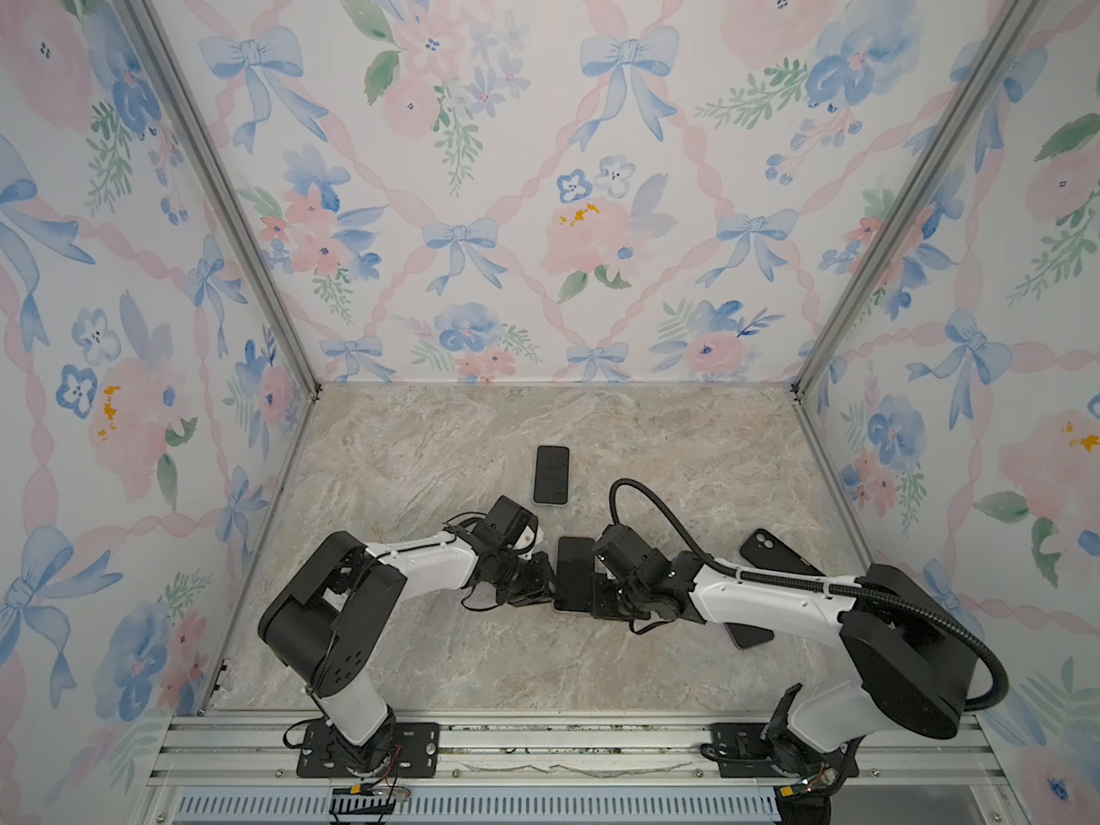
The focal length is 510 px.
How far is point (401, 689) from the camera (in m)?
0.811
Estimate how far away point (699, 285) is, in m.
1.067
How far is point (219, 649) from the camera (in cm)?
89.7
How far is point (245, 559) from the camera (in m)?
0.992
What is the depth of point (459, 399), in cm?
121.1
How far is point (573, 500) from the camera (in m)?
1.038
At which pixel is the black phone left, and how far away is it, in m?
(551, 465), 1.077 m
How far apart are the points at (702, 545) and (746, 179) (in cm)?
66.6
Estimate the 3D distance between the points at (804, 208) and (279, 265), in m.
1.005
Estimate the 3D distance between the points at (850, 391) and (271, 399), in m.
1.237
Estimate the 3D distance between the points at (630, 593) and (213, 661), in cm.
72.6
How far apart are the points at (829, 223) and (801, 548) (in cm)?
61.0
